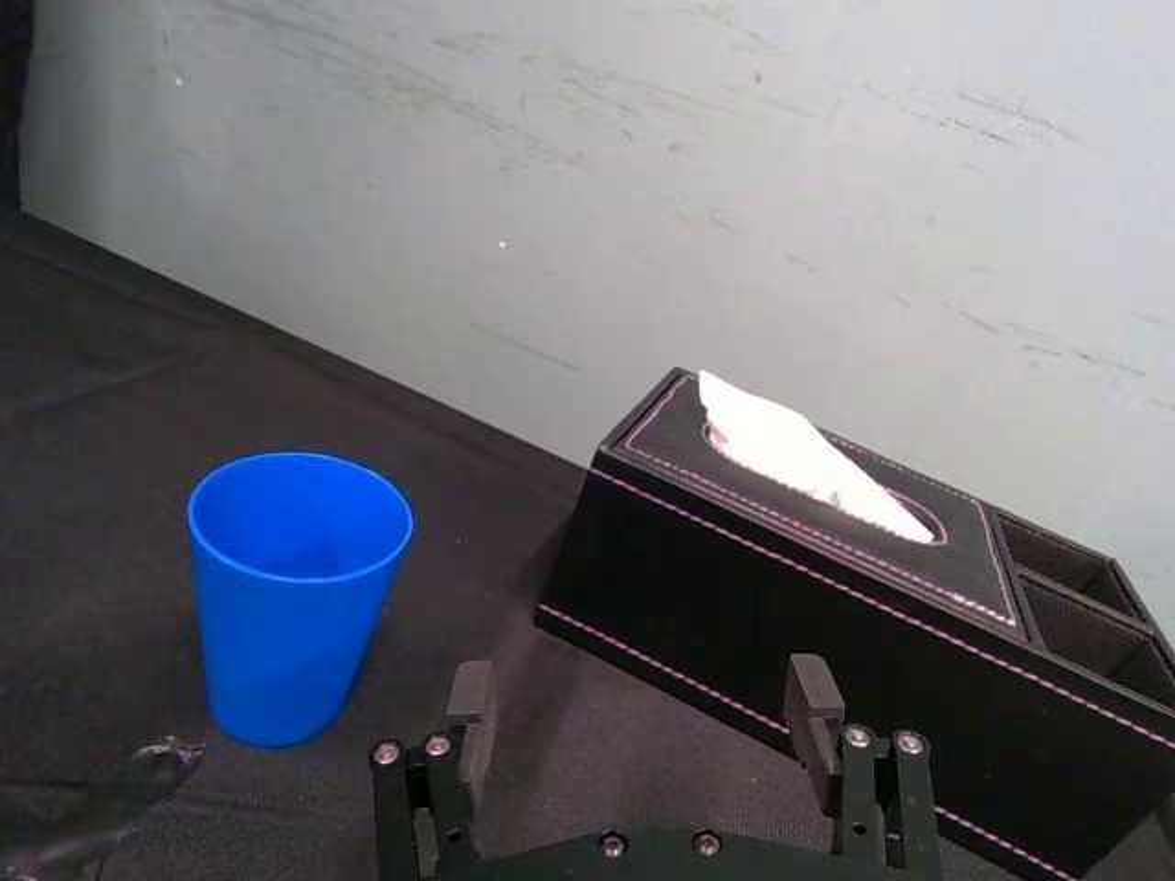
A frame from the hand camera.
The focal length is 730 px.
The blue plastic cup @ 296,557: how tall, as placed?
It stands 8.2 centimeters high.

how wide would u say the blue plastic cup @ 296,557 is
It's about 5.3 centimeters across.

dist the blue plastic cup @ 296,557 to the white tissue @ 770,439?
About 19.4 centimeters.

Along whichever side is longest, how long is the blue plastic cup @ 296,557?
Probably 9.3 centimeters.

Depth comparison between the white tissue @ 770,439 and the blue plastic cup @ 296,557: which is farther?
The white tissue is the more distant one.

